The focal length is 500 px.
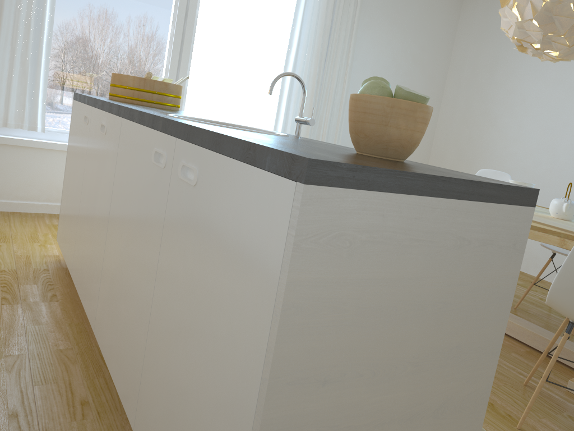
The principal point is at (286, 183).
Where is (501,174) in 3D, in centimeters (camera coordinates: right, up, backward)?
(175, 8, -405)

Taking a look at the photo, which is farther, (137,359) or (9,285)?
(9,285)

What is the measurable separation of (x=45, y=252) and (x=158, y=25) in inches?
80.1

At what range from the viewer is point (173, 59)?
4.08 m

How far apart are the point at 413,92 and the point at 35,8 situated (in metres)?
3.23

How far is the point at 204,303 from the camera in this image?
3.34ft

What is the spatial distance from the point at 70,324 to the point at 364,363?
64.0 inches

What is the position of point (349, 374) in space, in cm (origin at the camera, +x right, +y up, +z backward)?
(11, -33, -88)

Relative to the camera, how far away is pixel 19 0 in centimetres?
333

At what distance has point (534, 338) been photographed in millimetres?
2738

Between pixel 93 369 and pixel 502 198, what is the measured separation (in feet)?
5.00

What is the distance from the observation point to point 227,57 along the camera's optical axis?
4.35 meters

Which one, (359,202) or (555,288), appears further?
(555,288)

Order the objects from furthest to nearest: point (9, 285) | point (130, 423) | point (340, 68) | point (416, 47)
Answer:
point (416, 47), point (340, 68), point (9, 285), point (130, 423)

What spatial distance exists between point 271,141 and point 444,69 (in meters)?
5.02

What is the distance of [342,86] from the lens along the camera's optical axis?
4.85 meters

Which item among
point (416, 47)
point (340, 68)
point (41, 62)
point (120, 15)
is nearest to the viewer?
point (41, 62)

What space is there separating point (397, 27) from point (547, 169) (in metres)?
2.02

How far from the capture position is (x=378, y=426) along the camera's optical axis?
3.09ft

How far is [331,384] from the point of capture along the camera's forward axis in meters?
0.86

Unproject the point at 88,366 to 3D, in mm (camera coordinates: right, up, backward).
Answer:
(-723, -663, -1810)

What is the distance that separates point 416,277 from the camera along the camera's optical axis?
0.91 m

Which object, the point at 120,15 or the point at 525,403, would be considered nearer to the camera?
the point at 525,403
